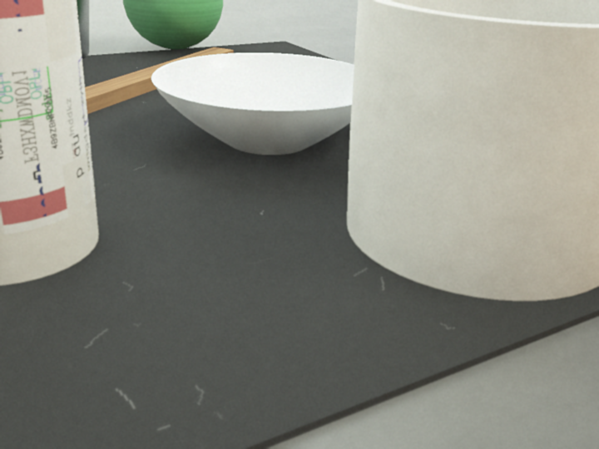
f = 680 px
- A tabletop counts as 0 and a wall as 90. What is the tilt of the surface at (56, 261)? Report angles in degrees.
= 90
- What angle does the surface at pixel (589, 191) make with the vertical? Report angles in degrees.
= 1
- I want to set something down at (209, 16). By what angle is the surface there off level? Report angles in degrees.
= 76
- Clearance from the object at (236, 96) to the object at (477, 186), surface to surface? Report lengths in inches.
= 0.7
